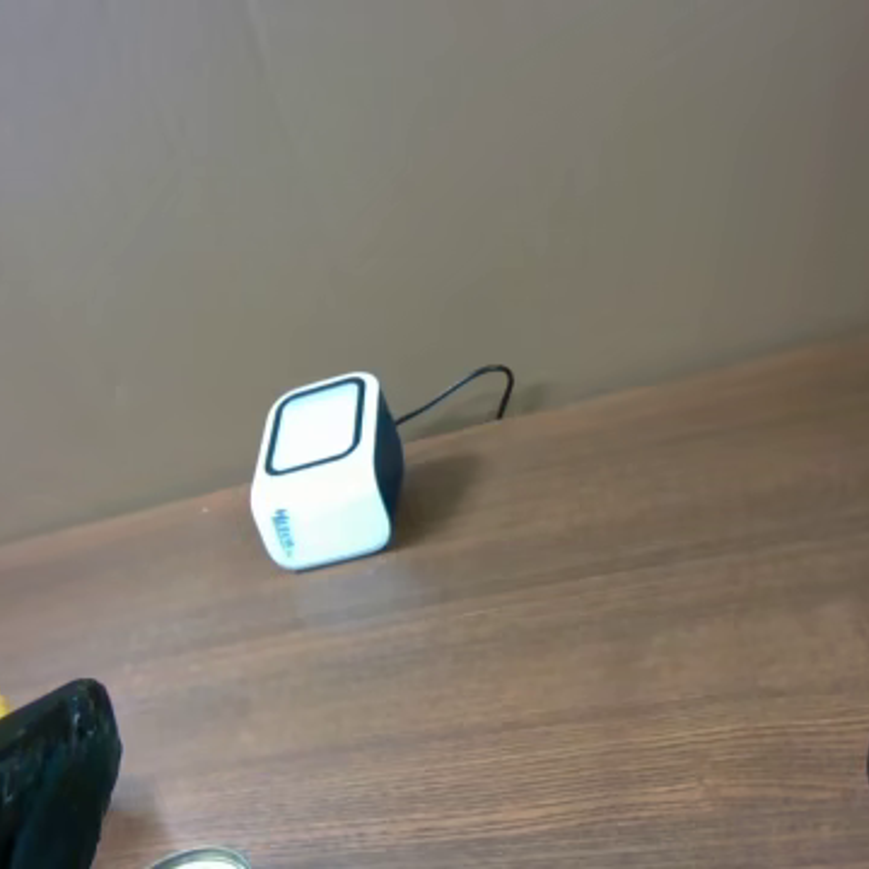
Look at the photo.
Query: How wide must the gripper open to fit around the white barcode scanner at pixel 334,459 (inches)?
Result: 4.1
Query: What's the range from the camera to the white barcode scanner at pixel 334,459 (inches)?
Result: 20.2
